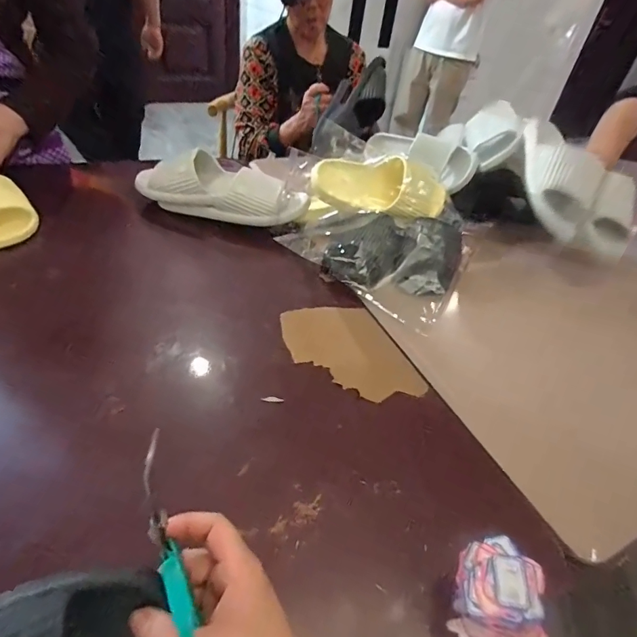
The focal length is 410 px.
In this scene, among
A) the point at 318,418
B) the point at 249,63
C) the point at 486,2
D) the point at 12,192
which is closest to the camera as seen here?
the point at 318,418

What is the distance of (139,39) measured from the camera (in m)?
1.694

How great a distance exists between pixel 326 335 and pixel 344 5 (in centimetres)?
245.2

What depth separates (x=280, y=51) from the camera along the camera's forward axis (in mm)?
1084

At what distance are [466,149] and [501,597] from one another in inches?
29.83

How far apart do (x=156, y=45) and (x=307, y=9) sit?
111.4cm

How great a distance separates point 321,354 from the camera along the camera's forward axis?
0.532 metres

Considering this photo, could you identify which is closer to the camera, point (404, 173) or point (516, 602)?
point (516, 602)

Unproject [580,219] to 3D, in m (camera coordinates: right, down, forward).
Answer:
(0.431, -0.164, 0.677)

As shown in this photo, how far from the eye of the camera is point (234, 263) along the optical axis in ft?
2.512

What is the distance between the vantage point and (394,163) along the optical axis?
0.709 metres

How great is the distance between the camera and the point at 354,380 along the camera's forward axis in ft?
1.644

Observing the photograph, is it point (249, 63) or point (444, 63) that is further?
point (444, 63)

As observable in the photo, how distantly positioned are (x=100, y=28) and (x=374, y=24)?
1.548 metres

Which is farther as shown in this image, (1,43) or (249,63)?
(249,63)

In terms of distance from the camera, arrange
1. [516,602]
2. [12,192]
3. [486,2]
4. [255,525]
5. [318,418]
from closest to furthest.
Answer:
[516,602] → [255,525] → [318,418] → [12,192] → [486,2]

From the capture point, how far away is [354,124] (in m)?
0.937

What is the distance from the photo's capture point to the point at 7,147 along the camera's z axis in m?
0.676

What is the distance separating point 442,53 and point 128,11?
4.962ft

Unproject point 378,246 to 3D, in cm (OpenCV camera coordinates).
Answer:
(9.5, -11.4, 65.0)

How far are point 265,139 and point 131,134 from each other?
110.1cm

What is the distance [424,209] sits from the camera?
28.54 inches

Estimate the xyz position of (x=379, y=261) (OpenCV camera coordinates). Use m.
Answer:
(0.095, -0.088, 0.641)
